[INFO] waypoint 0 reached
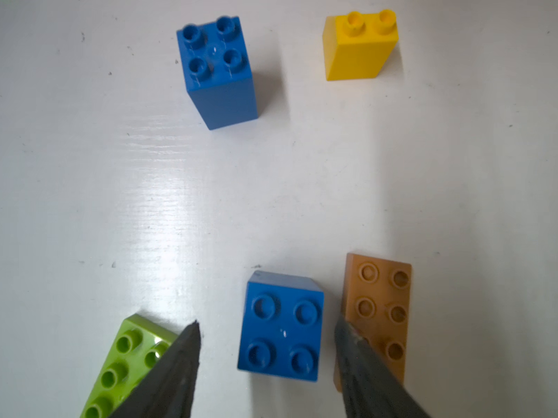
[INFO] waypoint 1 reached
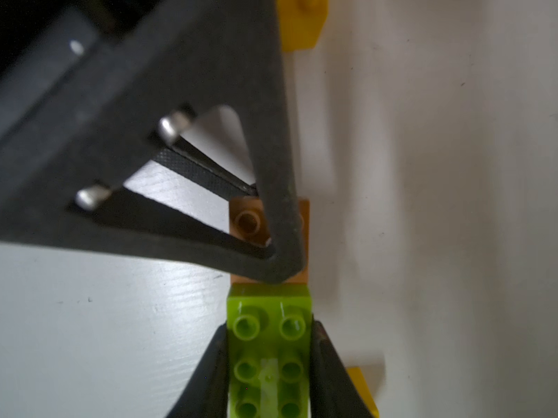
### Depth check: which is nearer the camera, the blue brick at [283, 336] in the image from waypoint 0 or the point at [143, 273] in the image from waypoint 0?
Closer: the blue brick at [283, 336] in the image from waypoint 0

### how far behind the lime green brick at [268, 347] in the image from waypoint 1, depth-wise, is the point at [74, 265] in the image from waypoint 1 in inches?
Around 1.8 inches, I think.

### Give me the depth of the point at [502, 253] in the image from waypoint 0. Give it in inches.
Maybe 5.7 inches.

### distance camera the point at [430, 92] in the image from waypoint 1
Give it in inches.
About 5.3 inches from the camera.

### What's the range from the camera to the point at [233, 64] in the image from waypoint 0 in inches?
Somewhere near 4.1 inches.

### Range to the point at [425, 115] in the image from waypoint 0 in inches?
It's 6.0 inches away.

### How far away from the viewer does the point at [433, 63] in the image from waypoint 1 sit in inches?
The depth is 5.2 inches.

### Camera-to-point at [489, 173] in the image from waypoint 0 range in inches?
Estimated at 5.9 inches.

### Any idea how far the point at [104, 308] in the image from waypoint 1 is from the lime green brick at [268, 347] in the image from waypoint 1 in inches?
Around 4.6 inches.

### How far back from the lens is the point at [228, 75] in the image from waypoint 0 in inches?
Roughly 4.3 inches from the viewpoint.

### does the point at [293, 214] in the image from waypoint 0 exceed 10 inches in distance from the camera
no

